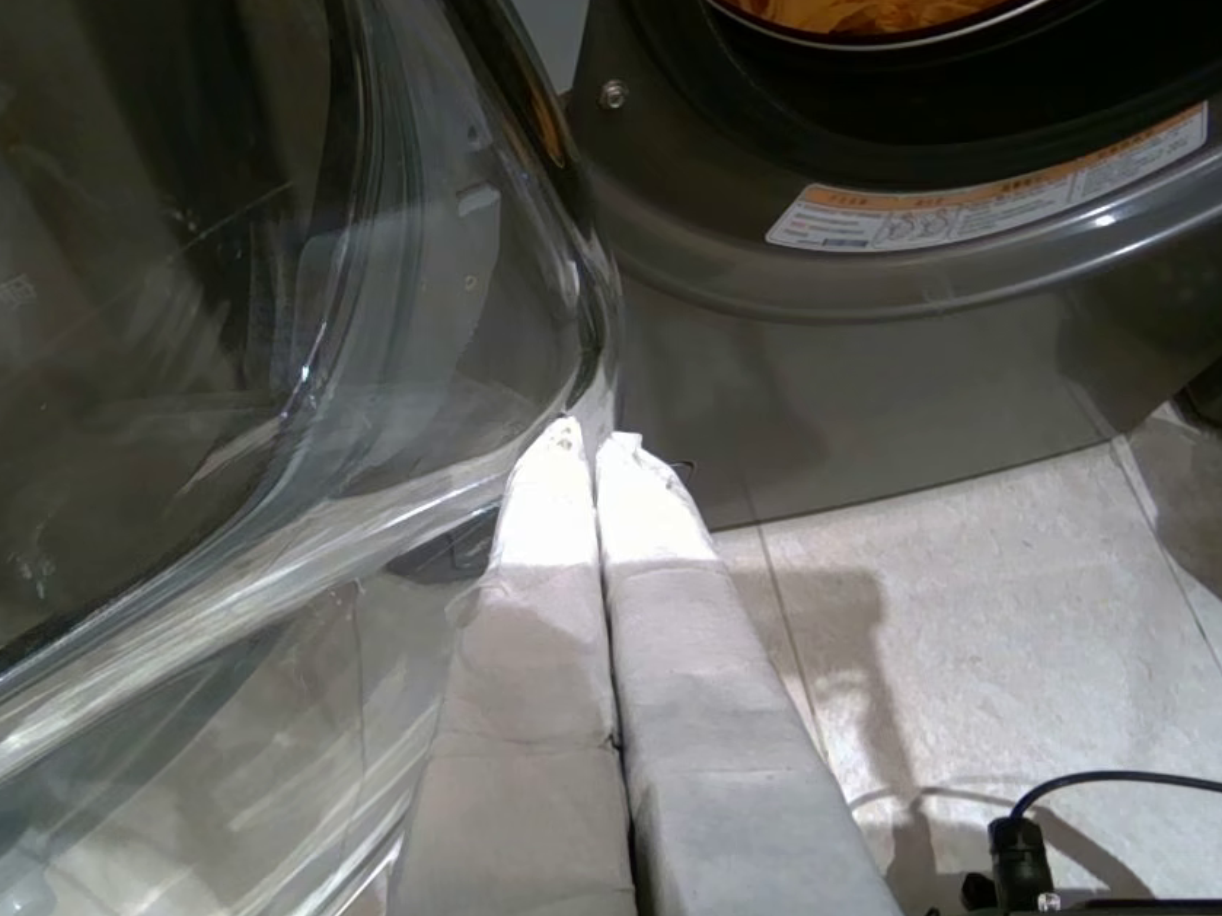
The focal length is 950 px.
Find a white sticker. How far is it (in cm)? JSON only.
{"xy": [835, 220], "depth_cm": 52.3}
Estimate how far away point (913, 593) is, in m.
0.800
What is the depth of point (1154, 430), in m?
0.862
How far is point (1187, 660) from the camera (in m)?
0.772
